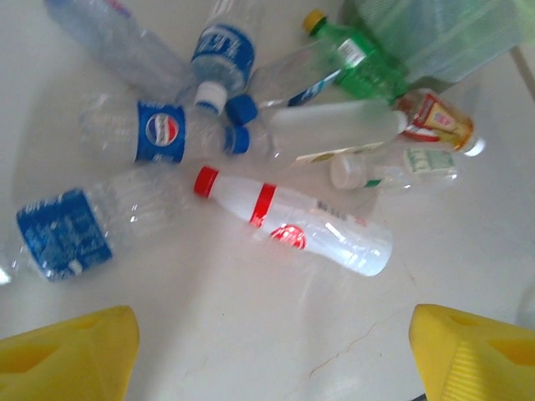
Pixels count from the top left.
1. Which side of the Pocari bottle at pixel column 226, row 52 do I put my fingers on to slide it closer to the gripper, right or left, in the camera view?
left
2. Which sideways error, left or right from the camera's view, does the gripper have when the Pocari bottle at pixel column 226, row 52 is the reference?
right
